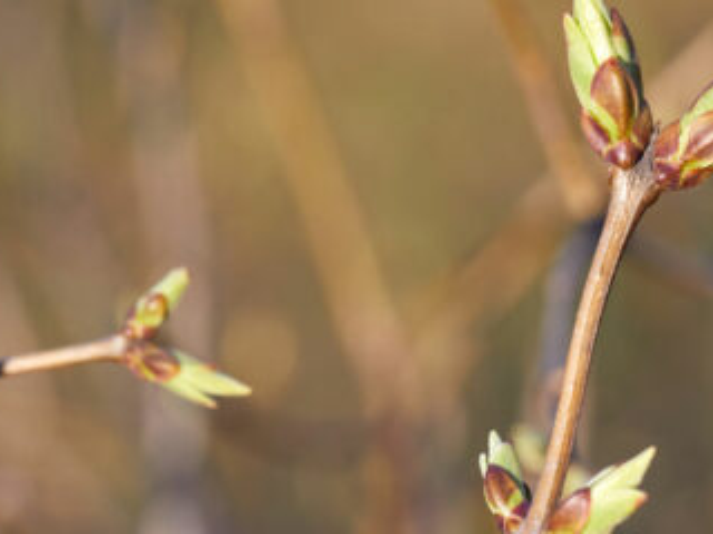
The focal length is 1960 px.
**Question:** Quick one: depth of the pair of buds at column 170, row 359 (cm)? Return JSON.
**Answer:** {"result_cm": 16.5}

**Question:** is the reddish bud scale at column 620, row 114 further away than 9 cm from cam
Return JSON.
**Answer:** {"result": true}

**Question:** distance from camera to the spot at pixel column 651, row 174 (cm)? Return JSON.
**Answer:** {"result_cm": 14.1}

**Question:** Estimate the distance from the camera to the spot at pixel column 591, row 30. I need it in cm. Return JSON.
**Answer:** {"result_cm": 14.3}

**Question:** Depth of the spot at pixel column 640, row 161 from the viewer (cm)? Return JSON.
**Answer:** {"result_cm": 14.2}

